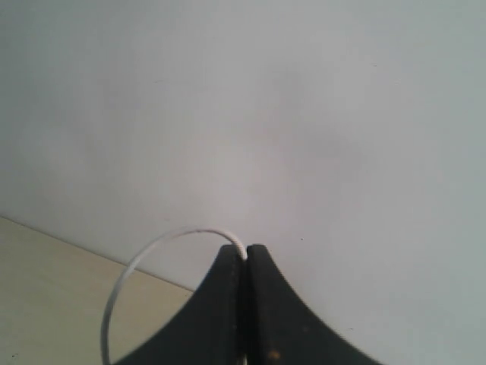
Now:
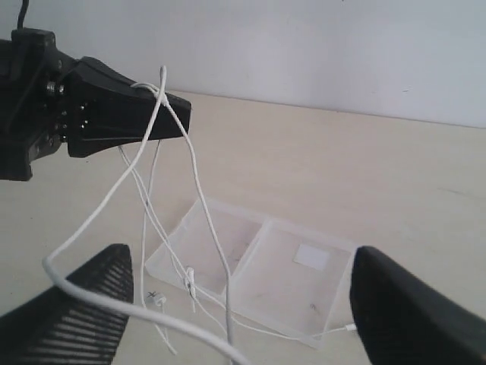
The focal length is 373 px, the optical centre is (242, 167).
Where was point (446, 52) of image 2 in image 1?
[391, 307]
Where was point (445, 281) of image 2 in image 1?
out of view
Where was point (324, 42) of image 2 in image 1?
[283, 266]
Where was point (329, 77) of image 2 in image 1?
hidden
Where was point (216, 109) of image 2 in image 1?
[168, 300]
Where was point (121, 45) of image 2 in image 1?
[88, 213]
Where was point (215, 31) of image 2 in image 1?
[183, 228]
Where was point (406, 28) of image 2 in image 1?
[357, 277]
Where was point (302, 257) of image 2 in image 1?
out of view
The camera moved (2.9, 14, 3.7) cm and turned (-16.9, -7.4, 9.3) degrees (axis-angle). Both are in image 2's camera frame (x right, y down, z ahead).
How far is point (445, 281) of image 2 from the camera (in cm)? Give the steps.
Match in image 1: out of view, so can't triangulate
Estimated depth ≈ 35.0 cm
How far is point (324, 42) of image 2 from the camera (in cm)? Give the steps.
Match in image 1: (283, 266)
Lens distortion: small
Corrected for the turn = (283, 266) rotated by (16.9, 7.4, -9.3) degrees = (337, 143)
Disparity in y = 143 - 42 = 101 px
Pixels from centre = 143 - 167 = -24 px
Depth = (focal length · move down - pixels from centre · move ahead) / disparity = (373 · 14 - (-24) · 3.7) / 101 = (5222 - (-88.8)) / 101 = 5310.8 / 101 = 52.6 cm
